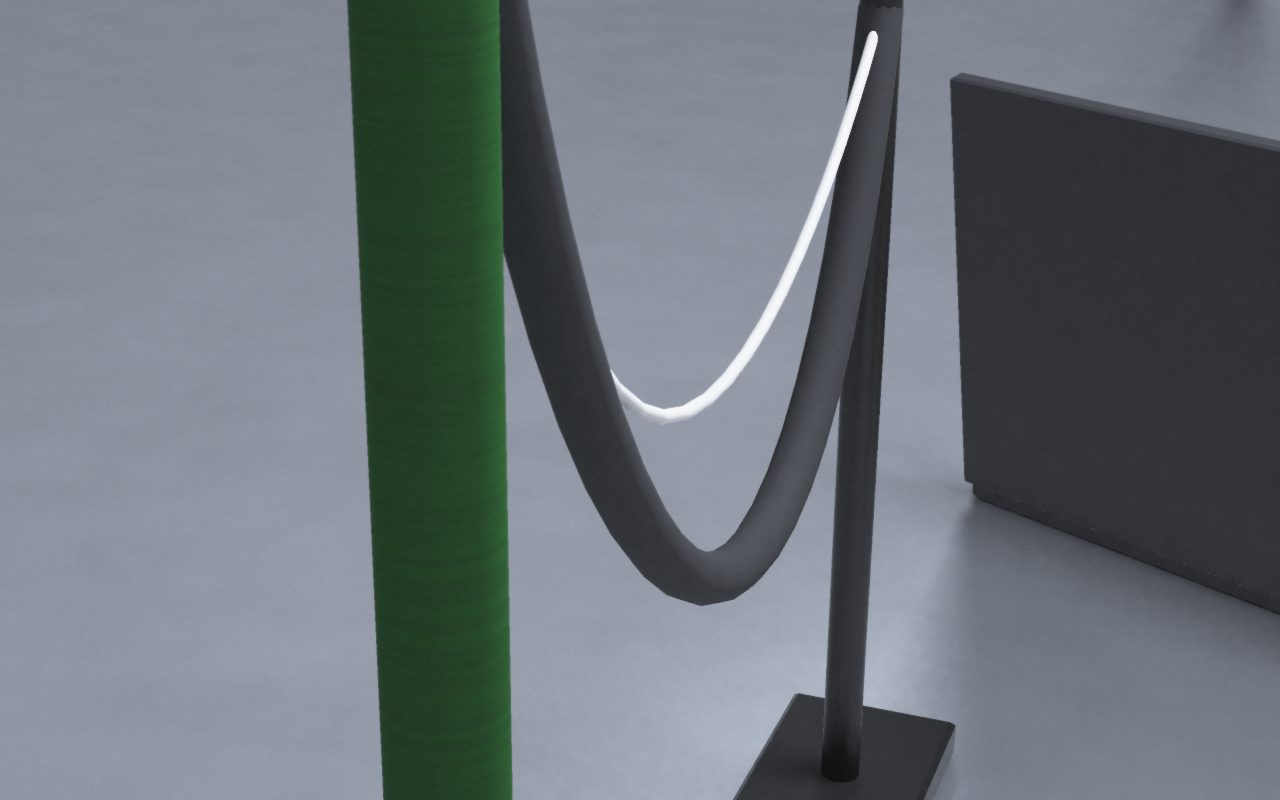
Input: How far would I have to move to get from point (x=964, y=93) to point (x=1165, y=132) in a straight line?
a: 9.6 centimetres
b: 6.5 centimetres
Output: a
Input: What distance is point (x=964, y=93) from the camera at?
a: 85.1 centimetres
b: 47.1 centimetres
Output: a
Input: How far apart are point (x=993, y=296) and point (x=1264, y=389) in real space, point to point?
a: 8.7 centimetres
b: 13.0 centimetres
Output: b
